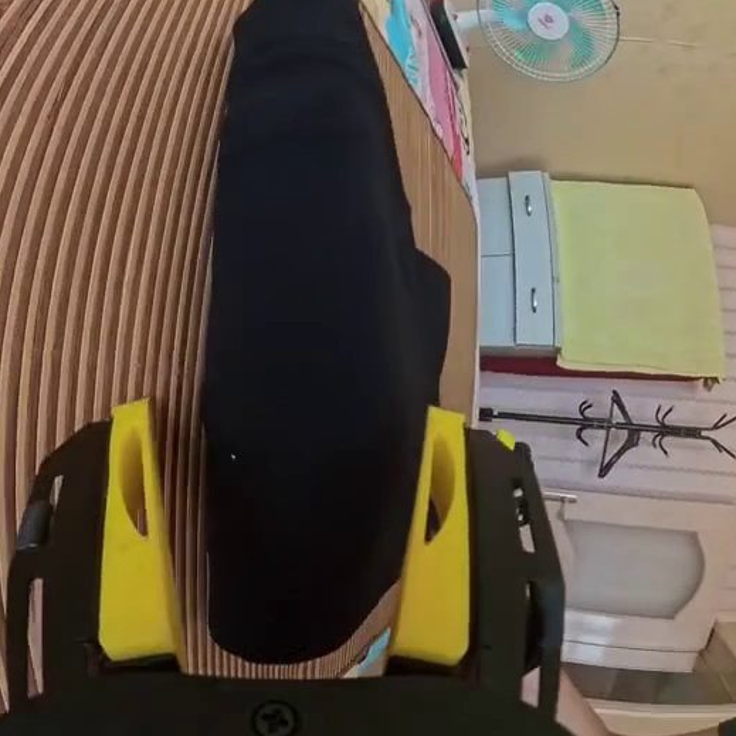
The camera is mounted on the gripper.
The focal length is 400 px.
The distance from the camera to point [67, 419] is 129 millimeters.
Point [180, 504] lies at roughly 175 millimeters from the camera.
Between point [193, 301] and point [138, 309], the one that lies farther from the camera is point [193, 301].
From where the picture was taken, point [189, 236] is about 190 millimeters away.
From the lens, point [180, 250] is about 185 millimeters away.
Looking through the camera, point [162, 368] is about 174 millimeters away.
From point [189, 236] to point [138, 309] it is 53 millimeters.
